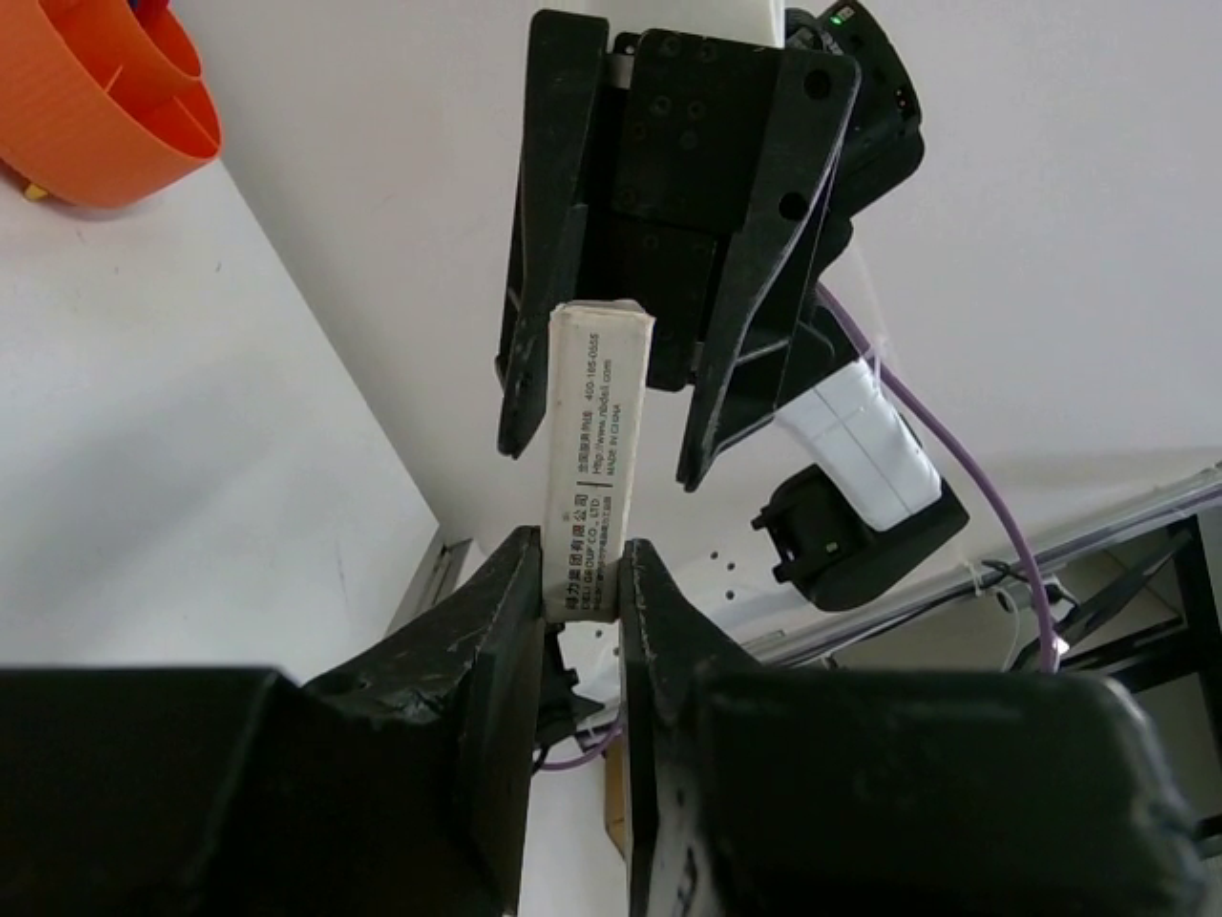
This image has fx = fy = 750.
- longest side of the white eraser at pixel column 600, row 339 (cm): 5.6
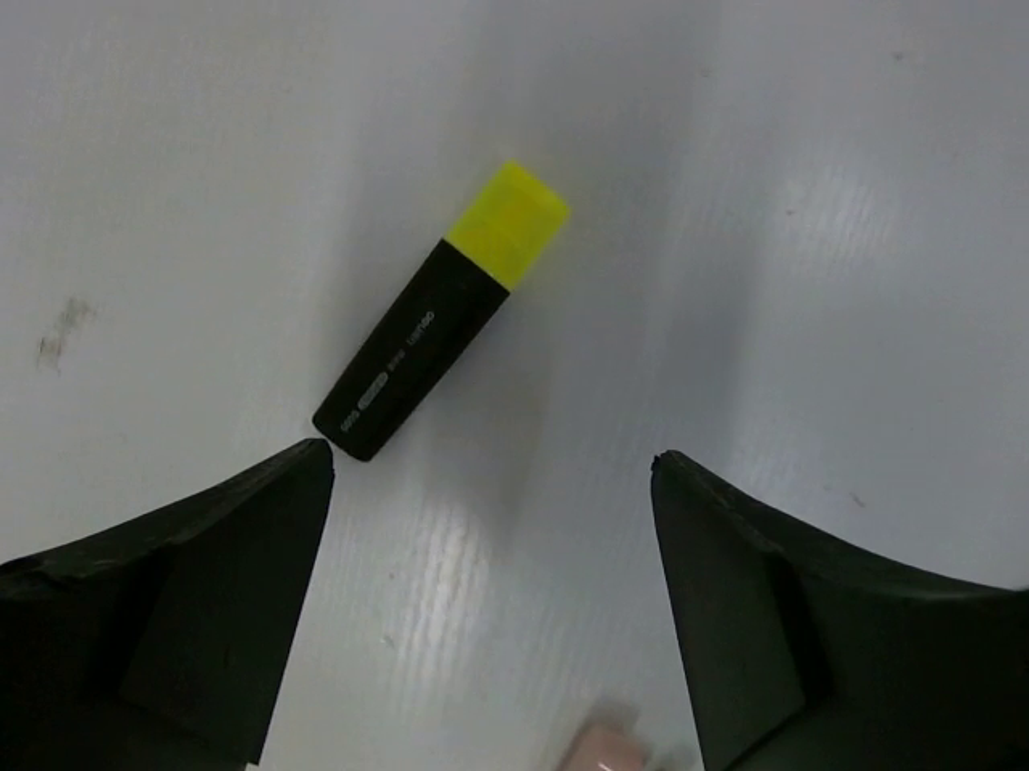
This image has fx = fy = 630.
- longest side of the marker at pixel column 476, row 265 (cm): 10.4
